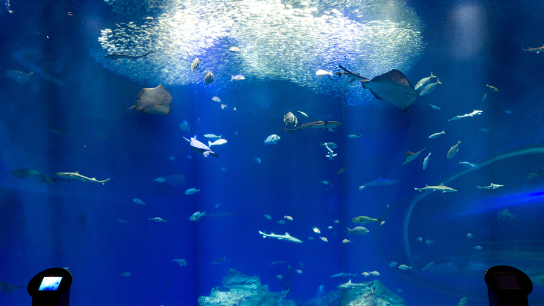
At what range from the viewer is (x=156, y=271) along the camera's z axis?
35.0 feet

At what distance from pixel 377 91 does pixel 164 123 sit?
869cm

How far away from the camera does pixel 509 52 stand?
717 cm

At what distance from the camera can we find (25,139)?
22.2ft

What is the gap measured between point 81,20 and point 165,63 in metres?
2.36

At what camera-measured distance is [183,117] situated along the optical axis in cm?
993

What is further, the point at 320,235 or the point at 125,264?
the point at 320,235

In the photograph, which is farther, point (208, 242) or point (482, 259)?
point (208, 242)

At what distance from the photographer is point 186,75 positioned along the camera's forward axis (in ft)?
29.2

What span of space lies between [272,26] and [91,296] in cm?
1224

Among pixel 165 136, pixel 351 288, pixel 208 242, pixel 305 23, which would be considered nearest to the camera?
pixel 305 23

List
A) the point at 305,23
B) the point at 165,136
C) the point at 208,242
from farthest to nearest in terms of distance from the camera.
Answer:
the point at 208,242 → the point at 165,136 → the point at 305,23

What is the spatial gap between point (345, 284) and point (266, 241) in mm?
6119

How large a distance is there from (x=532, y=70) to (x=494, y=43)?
1467 millimetres

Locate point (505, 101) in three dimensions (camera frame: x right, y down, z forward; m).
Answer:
(7.86, -1.73, 7.93)

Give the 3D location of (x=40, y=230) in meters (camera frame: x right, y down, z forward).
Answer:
(-7.33, 2.47, 7.46)

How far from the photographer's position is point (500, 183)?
8.48 meters

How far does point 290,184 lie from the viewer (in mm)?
11727

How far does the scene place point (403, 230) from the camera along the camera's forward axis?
10.2m

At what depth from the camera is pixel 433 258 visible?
408 inches

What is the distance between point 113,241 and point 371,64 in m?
12.0

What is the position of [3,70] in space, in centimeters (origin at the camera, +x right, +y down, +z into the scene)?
(-677, -208, 594)

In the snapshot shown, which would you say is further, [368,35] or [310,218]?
[310,218]
